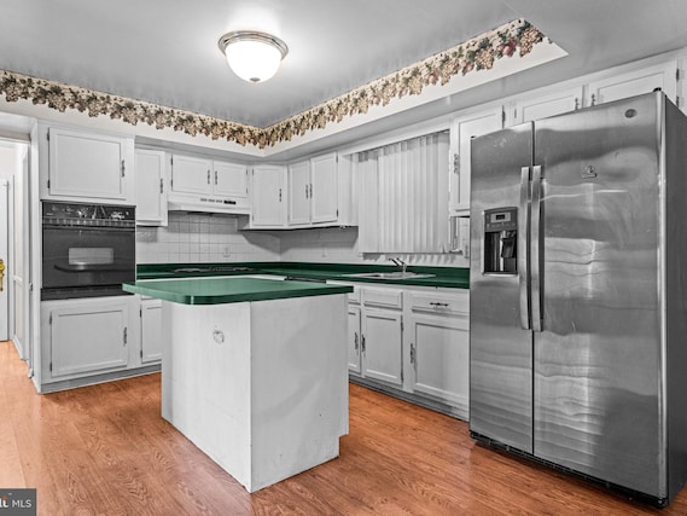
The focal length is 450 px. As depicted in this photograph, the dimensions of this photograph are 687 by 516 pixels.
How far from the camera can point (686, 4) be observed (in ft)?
6.52

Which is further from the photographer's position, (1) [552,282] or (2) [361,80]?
(2) [361,80]

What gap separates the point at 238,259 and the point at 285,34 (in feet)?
10.3

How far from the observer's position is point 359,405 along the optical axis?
333 centimetres

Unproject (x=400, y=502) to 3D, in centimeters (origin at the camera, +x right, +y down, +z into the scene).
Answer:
(25, 109, 204)

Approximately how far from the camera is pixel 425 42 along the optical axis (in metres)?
3.02

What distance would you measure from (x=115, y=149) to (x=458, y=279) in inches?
123

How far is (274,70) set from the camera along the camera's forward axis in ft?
9.78

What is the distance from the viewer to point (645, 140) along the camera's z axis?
1.96m

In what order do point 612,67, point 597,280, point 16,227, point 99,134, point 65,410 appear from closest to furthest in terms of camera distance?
point 597,280 → point 612,67 → point 65,410 → point 99,134 → point 16,227

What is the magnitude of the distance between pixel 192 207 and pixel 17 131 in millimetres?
1597

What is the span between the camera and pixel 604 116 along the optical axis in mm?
2074

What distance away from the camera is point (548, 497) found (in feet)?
6.81

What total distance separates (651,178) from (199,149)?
157 inches

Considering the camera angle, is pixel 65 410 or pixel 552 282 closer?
pixel 552 282

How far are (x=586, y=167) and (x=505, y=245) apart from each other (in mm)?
566

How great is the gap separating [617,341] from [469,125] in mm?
1884

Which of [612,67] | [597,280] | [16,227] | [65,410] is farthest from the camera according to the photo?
[16,227]

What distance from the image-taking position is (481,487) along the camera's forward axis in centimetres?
216

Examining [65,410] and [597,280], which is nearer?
[597,280]

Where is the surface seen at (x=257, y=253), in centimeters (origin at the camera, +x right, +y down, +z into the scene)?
(-108, -6, 569)

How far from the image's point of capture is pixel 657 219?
6.38 ft

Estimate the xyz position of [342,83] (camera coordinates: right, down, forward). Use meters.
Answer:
(-0.01, -1.45, 3.77)
